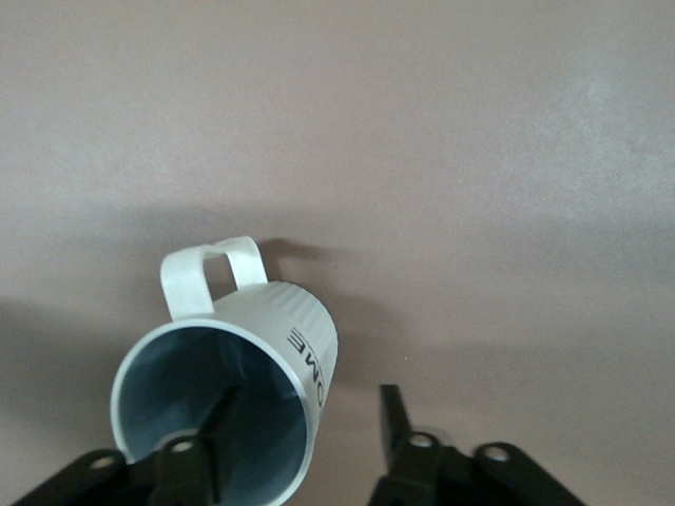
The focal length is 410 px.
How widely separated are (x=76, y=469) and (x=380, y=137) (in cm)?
18.4

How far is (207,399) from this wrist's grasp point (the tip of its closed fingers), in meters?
0.058

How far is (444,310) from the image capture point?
0.729 ft

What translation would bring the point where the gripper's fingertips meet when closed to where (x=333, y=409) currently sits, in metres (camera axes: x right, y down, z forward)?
(0.007, 0.031, 0.075)

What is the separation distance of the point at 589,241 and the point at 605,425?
10.1 cm

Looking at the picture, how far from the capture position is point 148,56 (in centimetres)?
22.7

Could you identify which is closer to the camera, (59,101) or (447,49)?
(447,49)

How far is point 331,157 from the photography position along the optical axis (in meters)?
0.220

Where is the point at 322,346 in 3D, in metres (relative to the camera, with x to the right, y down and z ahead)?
(-0.008, 0.041, 0.185)

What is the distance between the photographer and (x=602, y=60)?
19.6 centimetres

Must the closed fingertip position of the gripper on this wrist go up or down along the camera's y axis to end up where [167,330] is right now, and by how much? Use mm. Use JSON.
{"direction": "up", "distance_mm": 33}

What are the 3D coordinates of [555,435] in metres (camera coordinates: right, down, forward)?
(0.119, 0.100, 0.223)

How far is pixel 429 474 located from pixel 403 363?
5.23 inches

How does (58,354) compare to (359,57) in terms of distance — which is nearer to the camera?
(359,57)

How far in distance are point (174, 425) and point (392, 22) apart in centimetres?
21.5

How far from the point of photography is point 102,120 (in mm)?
236

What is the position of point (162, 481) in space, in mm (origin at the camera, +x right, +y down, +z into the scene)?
(-42, 54, 96)

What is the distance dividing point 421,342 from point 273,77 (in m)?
0.165

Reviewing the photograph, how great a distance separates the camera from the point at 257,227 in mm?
231

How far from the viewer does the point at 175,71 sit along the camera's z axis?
226mm

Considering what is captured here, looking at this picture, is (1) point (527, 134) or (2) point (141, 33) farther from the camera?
(2) point (141, 33)

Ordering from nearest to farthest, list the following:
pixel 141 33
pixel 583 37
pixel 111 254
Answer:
pixel 583 37, pixel 141 33, pixel 111 254

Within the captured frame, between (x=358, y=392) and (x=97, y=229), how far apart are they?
18.5cm

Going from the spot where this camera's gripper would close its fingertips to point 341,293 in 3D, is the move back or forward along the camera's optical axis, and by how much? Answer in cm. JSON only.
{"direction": "forward", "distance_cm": 6.5}

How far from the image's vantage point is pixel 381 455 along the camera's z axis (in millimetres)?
239

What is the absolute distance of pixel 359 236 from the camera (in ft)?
0.732

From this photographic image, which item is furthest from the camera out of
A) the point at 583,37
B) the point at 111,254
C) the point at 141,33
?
the point at 111,254
